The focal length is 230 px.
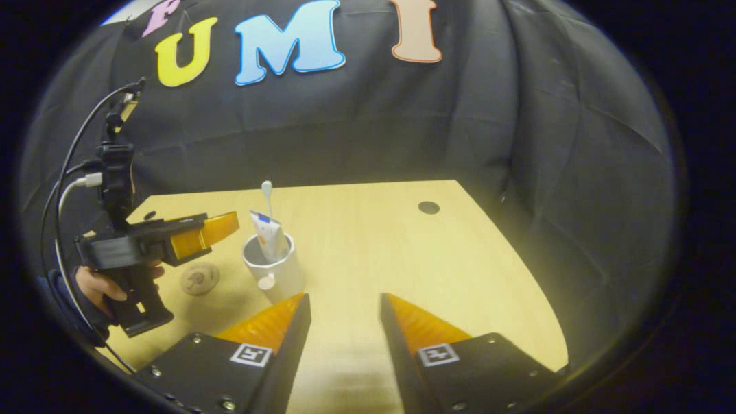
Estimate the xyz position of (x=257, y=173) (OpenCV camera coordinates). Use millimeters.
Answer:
(-339, -116, 617)

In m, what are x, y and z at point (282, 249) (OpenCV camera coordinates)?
(-0.100, 0.058, 0.242)

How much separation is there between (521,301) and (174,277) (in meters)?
0.62

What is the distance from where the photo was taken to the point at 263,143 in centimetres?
57.0

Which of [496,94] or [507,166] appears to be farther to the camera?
[507,166]

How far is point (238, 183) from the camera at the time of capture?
631mm

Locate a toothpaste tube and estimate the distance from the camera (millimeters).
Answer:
[268, 232], 221 millimeters

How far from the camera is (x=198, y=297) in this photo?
26.2cm

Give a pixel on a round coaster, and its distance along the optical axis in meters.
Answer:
[199,278], 0.295 meters

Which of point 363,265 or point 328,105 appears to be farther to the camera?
point 328,105

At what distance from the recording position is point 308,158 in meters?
0.60

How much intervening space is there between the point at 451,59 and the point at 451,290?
2.064 ft

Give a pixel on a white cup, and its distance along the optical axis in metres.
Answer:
(276, 266), 0.243 metres

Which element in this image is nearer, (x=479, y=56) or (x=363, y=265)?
(x=363, y=265)

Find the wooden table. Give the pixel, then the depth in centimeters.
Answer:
(422, 270), 34.6 centimeters

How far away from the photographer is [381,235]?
0.42m

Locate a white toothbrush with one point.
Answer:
[267, 191]

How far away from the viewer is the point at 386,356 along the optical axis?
0.22 m

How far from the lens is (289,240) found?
0.28 m

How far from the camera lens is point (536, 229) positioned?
0.48m

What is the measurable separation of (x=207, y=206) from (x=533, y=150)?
0.92 metres

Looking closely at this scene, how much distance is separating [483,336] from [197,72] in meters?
0.90
